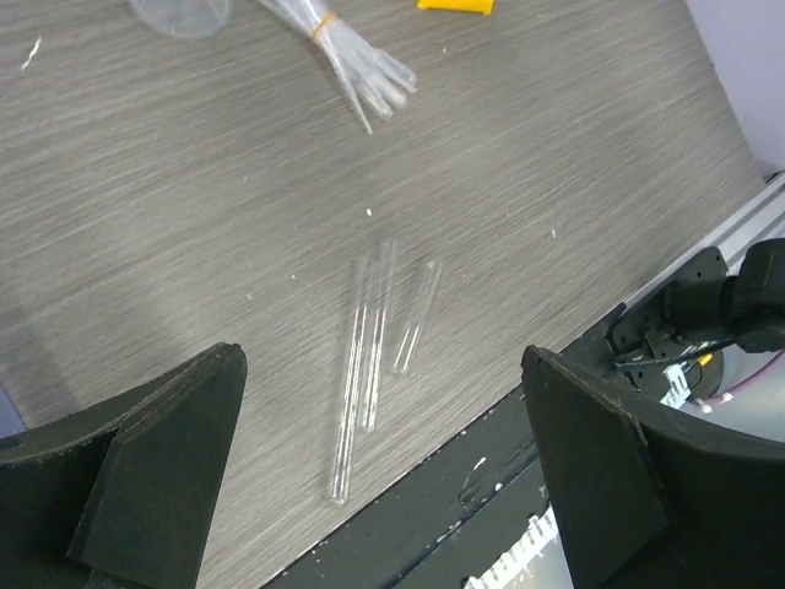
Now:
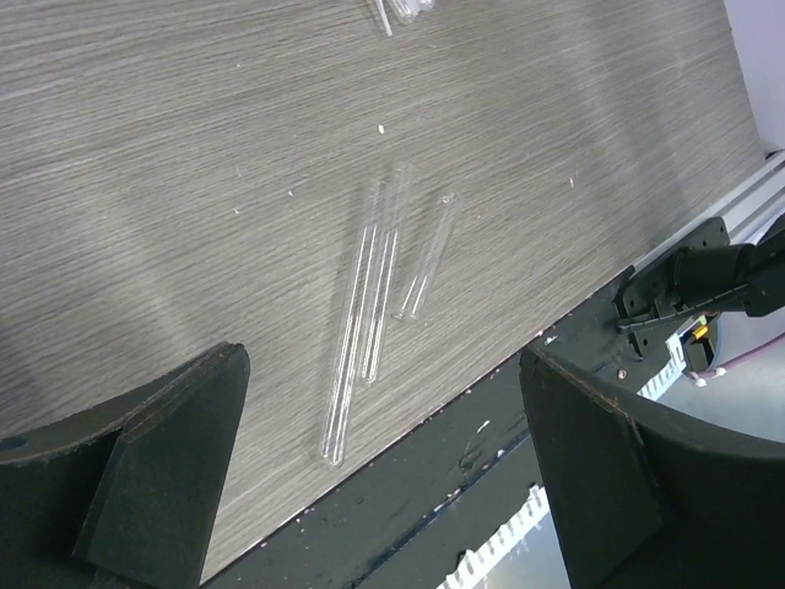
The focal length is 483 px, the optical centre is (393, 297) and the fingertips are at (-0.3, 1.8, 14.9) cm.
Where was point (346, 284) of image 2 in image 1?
[345, 347]
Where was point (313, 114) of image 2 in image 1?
[309, 208]
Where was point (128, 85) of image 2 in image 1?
[160, 208]
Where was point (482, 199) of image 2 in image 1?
[466, 260]
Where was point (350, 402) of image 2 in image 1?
[353, 448]
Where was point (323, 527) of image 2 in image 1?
[336, 557]
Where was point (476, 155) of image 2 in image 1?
[458, 221]
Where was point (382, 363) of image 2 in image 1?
[380, 413]
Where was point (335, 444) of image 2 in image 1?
[341, 485]
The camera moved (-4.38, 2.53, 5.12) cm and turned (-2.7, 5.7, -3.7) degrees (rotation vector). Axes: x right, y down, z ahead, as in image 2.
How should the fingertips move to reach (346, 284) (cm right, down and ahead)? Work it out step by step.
Same point in image 1: (345, 347)
Lens distortion: small
Without the rotation = (345, 347) rotated by (2.7, -5.7, 3.7) degrees = (294, 320)
Parallax in x = 294 - 346 = -52 px
Pixels from centre = 294 - 393 = -99 px
Depth = (focal length × move right - pixels from centre × move ahead) / parallax = (483 × (-4.38) - (-99) × 5.12) / (-52) = (-2115.54 - (-506.88)) / (-52) = -1608.66 / (-52) = 30.9 cm
Right of the camera = (x - centre x) × depth / focal length = (346 - 393) × 30.9 / 483 = -3.0 cm
Down from the camera = (y - centre y) × depth / focal length = (284 - 297) × 30.9 / 483 = -0.8 cm
Offset = (right, down, depth) - fingertips = (-3.0, -0.8, 30.9) - (-0.3, 1.8, 14.9) = (-2.7, -2.6, 16.0) cm
Would the fingertips close on that exact spot? no
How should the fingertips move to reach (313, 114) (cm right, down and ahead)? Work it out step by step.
Same point in image 1: (309, 208)
Lens distortion: small
Without the rotation = (309, 208) rotated by (2.7, -5.7, 3.7) degrees = (264, 175)
Parallax in y = 175 - 114 = 61 px
Pixels from centre = 175 - 297 = -122 px
Depth = (focal length × move down - pixels from centre × move ahead) / parallax = (483 × 2.53 - (-122) × 5.12) / 61 = (1221.99 - (-624.64)) / 61 = 1846.63 / 61 = 30.3 cm
Right of the camera = (x - centre x) × depth / focal length = (313 - 393) × 30.3 / 483 = -5.0 cm
Down from the camera = (y - centre y) × depth / focal length = (114 - 297) × 30.3 / 483 = -11.5 cm
Offset = (right, down, depth) - fingertips = (-5.0, -11.5, 30.3) - (-0.3, 1.8, 14.9) = (-4.7, -13.3, 15.4) cm
Would the fingertips close on that exact spot? no
